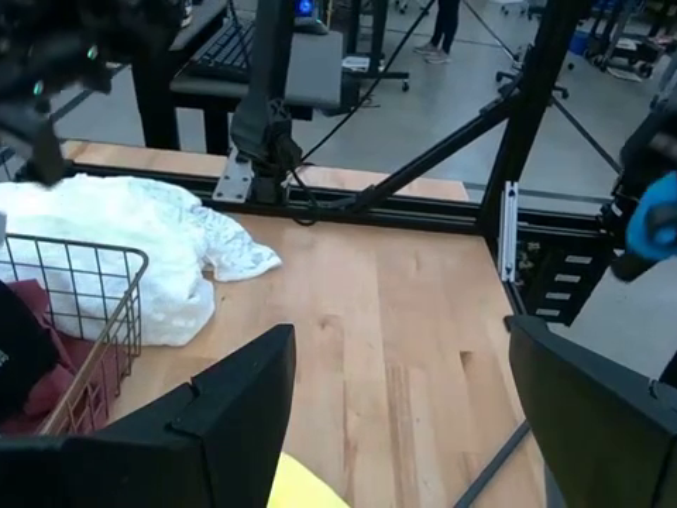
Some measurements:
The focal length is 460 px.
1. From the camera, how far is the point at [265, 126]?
approximately 0.638 m
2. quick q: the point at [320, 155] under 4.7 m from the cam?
yes
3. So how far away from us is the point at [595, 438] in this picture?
approximately 0.072 m
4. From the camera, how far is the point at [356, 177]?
approximately 0.851 m
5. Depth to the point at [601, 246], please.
approximately 0.752 m
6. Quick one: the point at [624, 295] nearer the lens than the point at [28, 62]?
no
